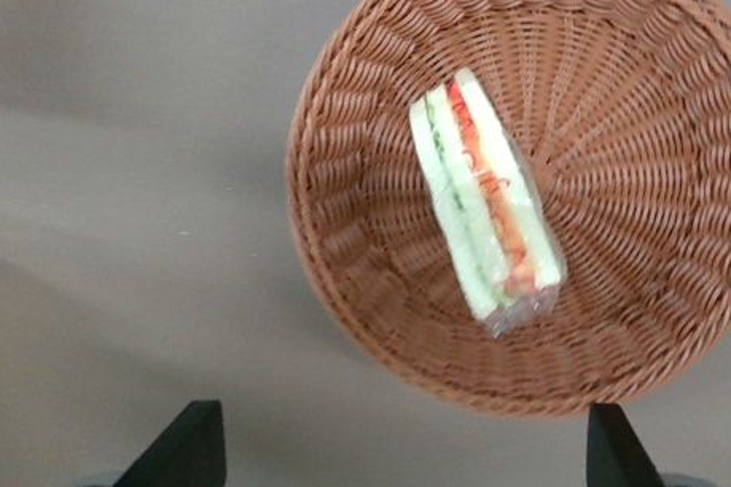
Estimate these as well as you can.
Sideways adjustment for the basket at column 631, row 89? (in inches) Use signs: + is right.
4.8
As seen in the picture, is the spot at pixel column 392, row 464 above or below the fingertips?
below
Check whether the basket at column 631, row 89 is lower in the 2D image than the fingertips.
no
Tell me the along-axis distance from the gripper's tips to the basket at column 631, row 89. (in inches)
9.5
